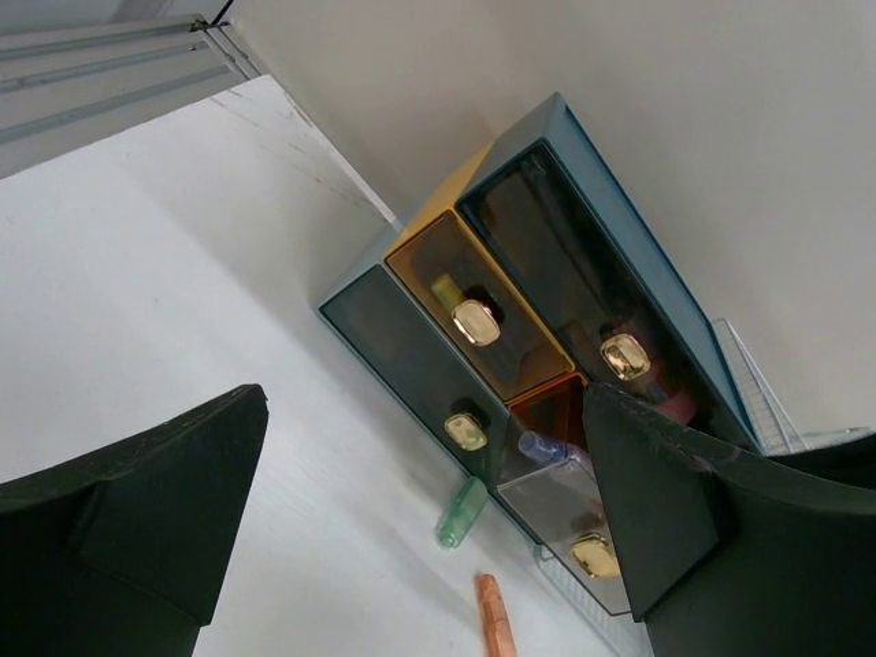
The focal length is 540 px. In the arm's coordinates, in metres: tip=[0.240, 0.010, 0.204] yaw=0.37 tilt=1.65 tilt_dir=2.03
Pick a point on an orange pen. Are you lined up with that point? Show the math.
Orange pen: at (497, 628)
Where the gripper would land if lowered straight down: (99, 583)
Gap right in the picture ≈ 0.294 m
Gap up in the picture ≈ 0.046 m (measured parallel to the ground, though from here the point appears below the landing spot)
Picture right, in the arm's axes = (cos(yaw), sin(yaw)) = (cos(0.37), sin(0.37)) = (0.932, 0.362)
Picture up, in the arm's axes = (-sin(yaw), cos(yaw)) = (-0.362, 0.932)
Move = gap right * picture right + gap up * picture up = 0.294 * (0.932, 0.362) + 0.046 * (-0.362, 0.932) = (0.257, 0.149) m
Goal = tip + move = (0.240, 0.010) + (0.257, 0.149) = (0.497, 0.159) m
Distance to move = sqrt(0.257^2 + 0.149^2) = 0.297 m
Lined up (within 0.02 m)? 0.297 >= 0.02, so no
